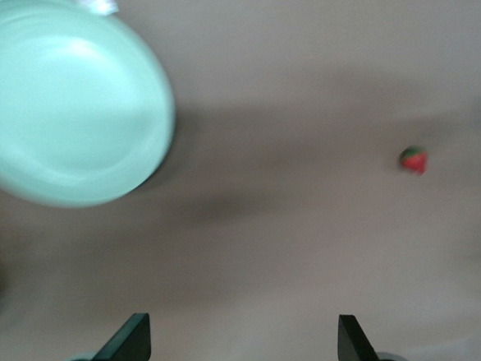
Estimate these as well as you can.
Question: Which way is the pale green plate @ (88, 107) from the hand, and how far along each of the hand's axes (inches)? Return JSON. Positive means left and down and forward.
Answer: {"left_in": 6.9, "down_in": -5.7, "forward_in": 7.0}

